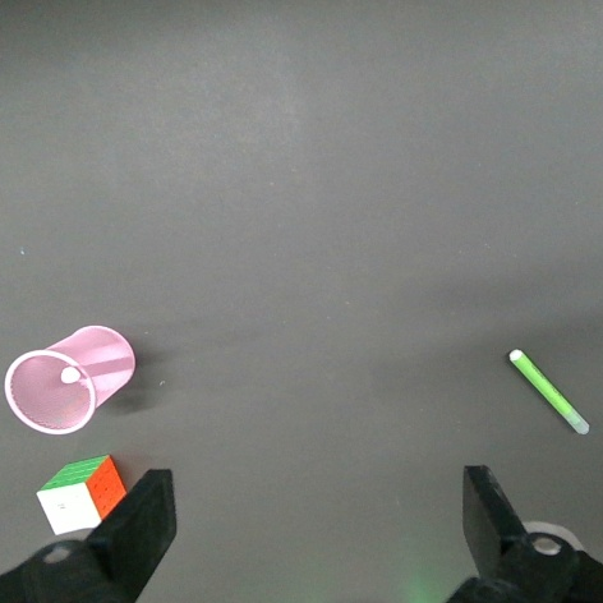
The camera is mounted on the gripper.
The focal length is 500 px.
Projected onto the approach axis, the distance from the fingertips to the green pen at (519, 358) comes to 15.1 in.
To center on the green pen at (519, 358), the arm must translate right.
